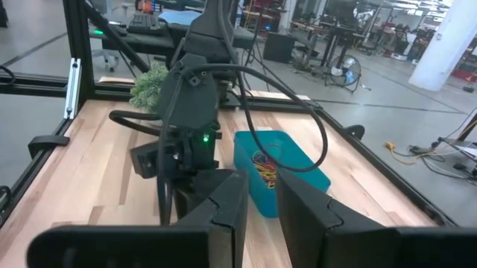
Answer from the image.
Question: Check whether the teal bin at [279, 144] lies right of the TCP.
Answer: yes

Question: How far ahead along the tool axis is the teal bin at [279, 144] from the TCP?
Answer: 414 millimeters along the approach axis.

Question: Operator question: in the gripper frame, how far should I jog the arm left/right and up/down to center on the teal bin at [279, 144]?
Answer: Move 77 millimeters to the right and 155 millimeters down.

